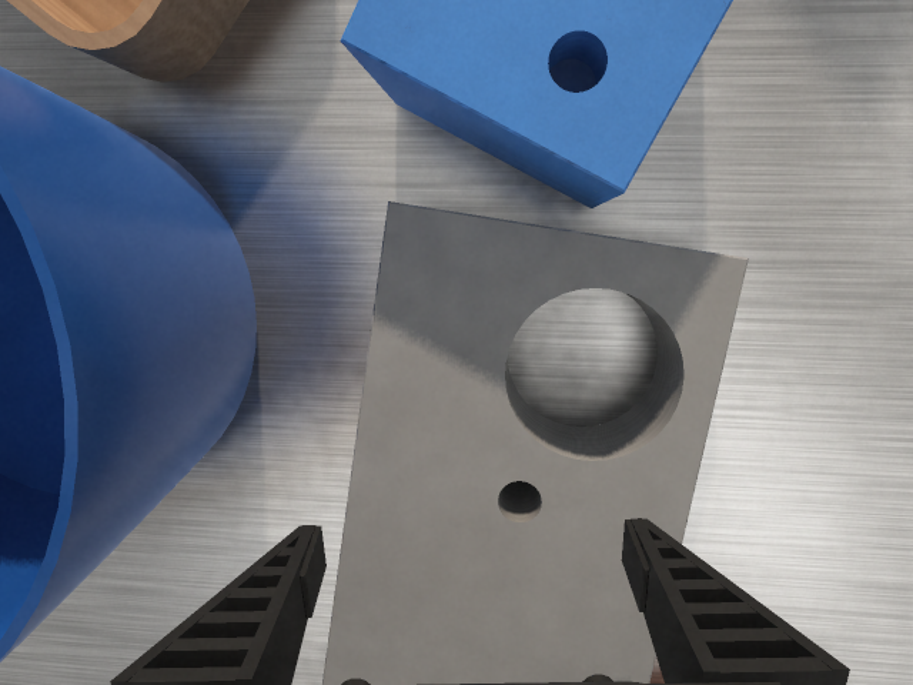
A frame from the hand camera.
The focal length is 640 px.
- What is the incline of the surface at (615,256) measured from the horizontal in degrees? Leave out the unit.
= 0
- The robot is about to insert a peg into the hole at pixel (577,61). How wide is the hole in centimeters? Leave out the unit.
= 1.1
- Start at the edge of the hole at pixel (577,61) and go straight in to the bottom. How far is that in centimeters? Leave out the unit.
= 1.9
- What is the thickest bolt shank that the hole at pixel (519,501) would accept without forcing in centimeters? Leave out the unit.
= 1.1
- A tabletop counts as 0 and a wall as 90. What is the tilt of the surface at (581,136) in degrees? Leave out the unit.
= 0
